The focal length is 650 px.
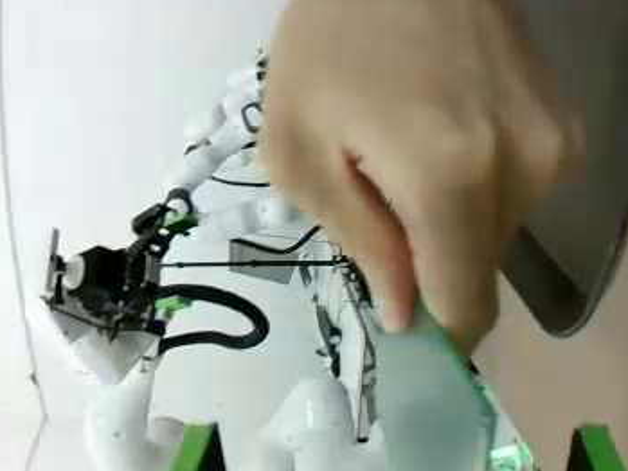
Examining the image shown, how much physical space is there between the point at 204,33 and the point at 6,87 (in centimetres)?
115.2

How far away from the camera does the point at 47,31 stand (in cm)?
315.6

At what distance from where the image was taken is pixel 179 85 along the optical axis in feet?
10.918

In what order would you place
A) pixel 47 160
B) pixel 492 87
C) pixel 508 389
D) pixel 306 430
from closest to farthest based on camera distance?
pixel 492 87, pixel 508 389, pixel 306 430, pixel 47 160

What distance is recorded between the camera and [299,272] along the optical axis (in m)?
3.316

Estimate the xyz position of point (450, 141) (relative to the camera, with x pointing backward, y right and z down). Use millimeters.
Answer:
(-164, 35, -25)

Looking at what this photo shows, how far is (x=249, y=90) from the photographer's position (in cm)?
203.0

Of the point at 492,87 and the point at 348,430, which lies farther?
the point at 348,430

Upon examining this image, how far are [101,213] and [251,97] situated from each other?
6.106ft

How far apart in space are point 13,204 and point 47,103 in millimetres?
634

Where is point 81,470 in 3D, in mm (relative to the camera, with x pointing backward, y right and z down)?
(-3522, -1416, 1376)

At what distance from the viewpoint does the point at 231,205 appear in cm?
210.6

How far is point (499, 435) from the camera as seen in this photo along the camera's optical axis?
40.86 inches

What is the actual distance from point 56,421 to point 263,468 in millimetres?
3410

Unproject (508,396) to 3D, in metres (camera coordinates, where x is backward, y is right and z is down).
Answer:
(-0.807, 0.255, 0.213)

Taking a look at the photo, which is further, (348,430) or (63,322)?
(348,430)

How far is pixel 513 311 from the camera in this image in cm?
79.0

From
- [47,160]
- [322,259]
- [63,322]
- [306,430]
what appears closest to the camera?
[63,322]

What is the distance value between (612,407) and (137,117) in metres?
3.178

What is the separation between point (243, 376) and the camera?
3800 mm

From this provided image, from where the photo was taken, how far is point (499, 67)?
0.169 meters

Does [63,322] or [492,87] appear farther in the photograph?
[63,322]

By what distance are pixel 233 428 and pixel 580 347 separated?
11.653 feet
